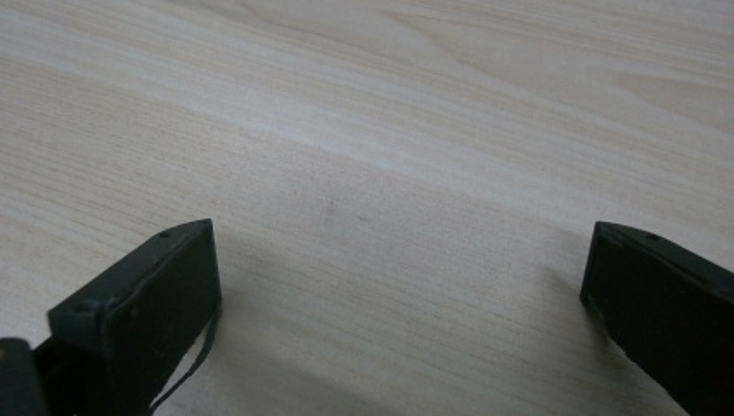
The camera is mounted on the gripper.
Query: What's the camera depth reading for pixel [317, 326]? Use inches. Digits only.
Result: 3.7
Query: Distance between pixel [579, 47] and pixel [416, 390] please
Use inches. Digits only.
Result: 5.3
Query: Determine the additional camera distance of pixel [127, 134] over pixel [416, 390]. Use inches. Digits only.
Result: 1.3
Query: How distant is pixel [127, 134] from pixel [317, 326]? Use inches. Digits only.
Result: 3.5
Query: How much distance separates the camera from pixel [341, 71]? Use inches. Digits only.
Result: 5.3
